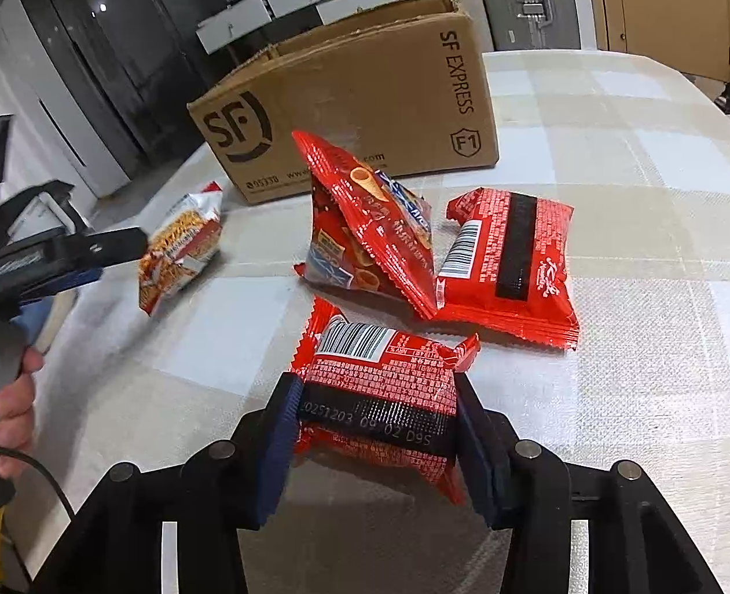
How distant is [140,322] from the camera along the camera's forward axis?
0.261m

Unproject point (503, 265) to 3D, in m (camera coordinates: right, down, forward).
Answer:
(0.059, -0.013, 0.142)

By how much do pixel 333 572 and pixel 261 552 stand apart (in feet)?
0.115

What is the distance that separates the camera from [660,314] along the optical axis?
0.122 metres

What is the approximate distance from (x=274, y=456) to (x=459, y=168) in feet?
0.730

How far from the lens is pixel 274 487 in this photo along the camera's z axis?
7.6cm

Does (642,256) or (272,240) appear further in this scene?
(272,240)

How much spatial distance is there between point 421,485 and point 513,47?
1.667 metres

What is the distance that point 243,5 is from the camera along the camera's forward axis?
128.5 cm

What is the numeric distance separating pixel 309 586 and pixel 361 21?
1.449 feet

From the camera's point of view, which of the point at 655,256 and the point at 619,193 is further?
the point at 619,193

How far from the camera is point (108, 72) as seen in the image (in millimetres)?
1698

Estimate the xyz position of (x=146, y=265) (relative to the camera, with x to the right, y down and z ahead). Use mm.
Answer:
(-166, -24, 232)

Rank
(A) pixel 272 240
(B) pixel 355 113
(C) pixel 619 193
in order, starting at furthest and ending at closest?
(A) pixel 272 240
(B) pixel 355 113
(C) pixel 619 193

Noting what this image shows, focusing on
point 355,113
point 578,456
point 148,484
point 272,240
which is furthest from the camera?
point 272,240

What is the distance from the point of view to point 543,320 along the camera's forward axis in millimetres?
133

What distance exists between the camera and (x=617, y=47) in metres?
1.214

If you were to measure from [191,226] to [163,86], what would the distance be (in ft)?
7.808

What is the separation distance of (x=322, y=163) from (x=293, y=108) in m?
0.113

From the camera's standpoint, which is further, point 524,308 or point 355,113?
point 355,113

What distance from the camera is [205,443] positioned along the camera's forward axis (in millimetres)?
164

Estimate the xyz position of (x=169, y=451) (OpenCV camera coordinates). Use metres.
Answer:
(-0.113, 0.088, 0.168)

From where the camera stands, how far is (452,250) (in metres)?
0.156
